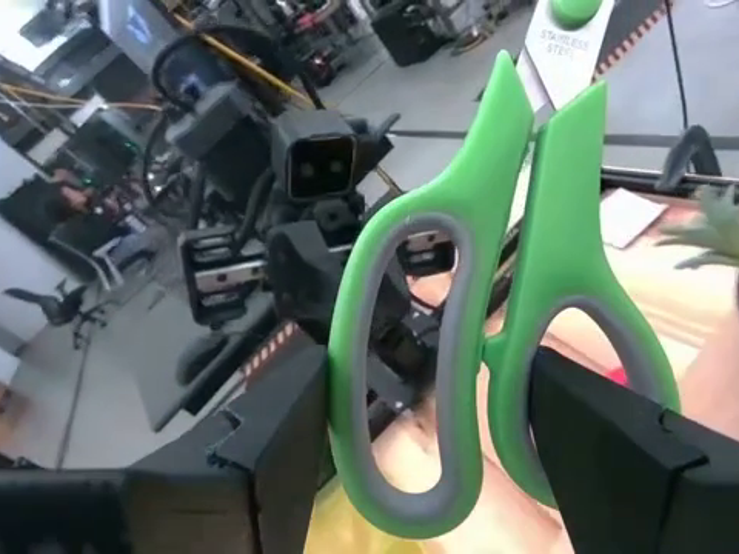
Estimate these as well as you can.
<question>Find which of the spot at pixel (719, 57) and the spot at pixel (271, 516) lies farther from the camera.
[A] the spot at pixel (271, 516) [B] the spot at pixel (719, 57)</question>
<answer>[B]</answer>
<question>Find which of the spot at pixel (376, 31) and the spot at pixel (51, 182) lies farther from the camera.
[A] the spot at pixel (376, 31) [B] the spot at pixel (51, 182)</question>
<answer>[A]</answer>
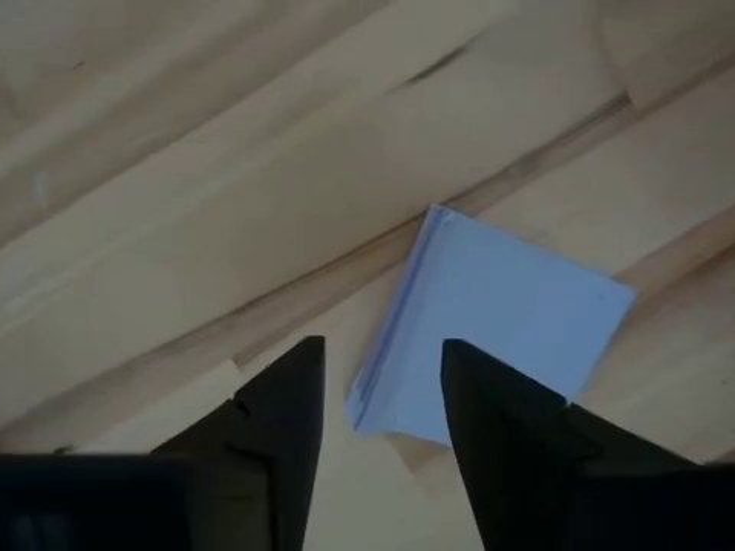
<question>Find which of the spot at pixel (189, 130) and the spot at pixel (449, 299) lies farther from the camera.
[A] the spot at pixel (189, 130) [B] the spot at pixel (449, 299)</question>
<answer>[B]</answer>
<question>Find which of the spot at pixel (34, 91) and the spot at pixel (538, 478) lies farther from the camera.
[A] the spot at pixel (34, 91) [B] the spot at pixel (538, 478)</question>
<answer>[A]</answer>
